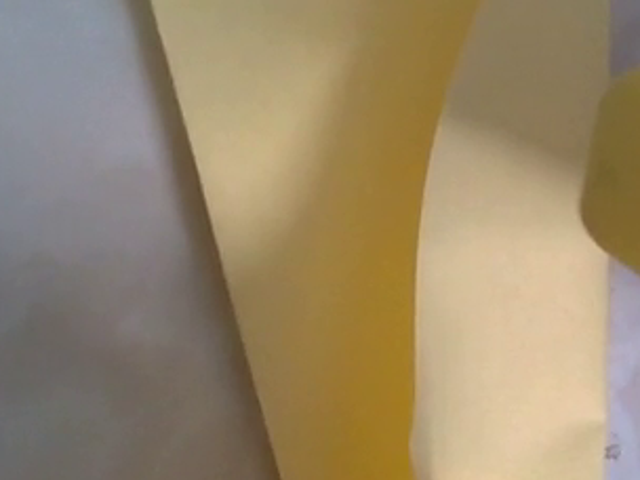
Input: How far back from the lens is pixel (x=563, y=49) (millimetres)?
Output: 135
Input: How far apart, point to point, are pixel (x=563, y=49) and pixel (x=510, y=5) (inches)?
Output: 0.6
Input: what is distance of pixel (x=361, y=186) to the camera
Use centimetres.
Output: 10.5
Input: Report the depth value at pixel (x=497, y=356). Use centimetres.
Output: 12.3
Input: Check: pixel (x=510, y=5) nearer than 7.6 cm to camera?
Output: No
